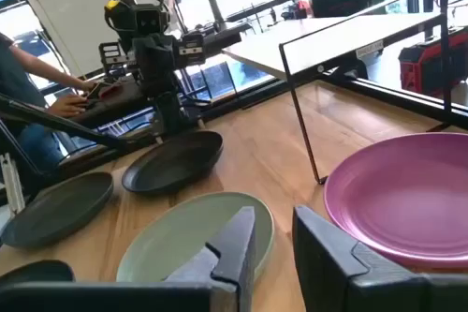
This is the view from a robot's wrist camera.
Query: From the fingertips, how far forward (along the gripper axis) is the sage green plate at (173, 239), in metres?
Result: 0.238m forward.
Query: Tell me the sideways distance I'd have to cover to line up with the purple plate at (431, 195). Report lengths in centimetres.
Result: 18.5cm right to line up with the purple plate at (431, 195).
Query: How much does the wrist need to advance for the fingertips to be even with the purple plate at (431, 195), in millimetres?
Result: 190mm or so.
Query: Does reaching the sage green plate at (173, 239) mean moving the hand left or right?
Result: I'm going with left.
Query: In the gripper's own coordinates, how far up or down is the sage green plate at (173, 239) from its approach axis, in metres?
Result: In the gripper's own frame, the vertical correction needed to align with the sage green plate at (173, 239) is 0.169m down.
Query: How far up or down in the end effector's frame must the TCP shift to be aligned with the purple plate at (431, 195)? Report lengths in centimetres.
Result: The TCP, moving up or down in the gripper frame to center on the purple plate at (431, 195), needs to go 8.3cm down.
